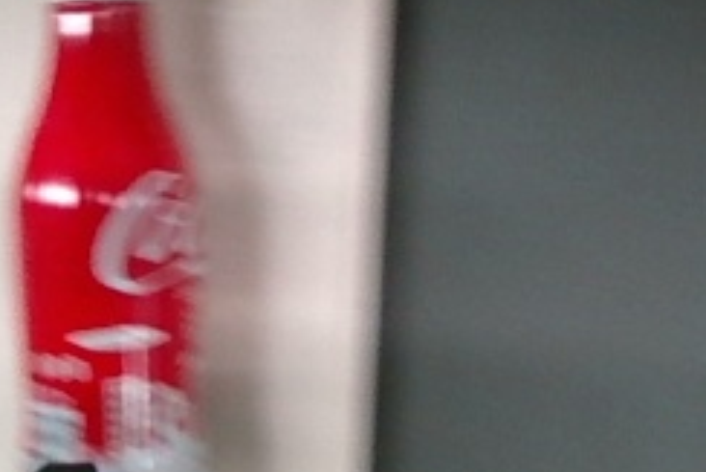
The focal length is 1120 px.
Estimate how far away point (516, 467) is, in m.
0.341
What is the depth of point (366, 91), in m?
0.343
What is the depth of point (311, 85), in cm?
34.6
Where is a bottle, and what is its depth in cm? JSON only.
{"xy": [105, 198], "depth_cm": 30.4}
